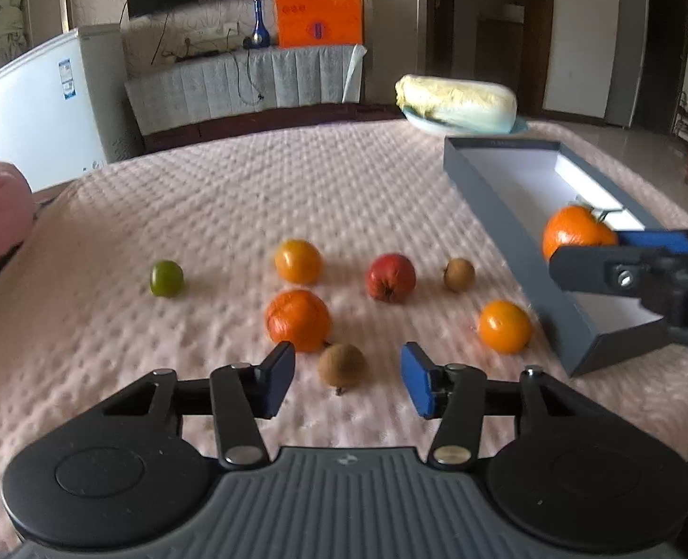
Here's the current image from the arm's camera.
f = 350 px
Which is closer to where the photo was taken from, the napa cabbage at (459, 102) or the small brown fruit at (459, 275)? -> The small brown fruit.
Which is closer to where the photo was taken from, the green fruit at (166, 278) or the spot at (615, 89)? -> The green fruit at (166, 278).
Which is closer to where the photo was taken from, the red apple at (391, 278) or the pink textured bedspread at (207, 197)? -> The red apple.
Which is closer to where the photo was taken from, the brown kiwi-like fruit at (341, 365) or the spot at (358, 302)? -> The brown kiwi-like fruit at (341, 365).
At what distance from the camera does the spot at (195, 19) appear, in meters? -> About 1.510 m.
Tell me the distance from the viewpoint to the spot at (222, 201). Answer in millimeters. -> About 365 mm.
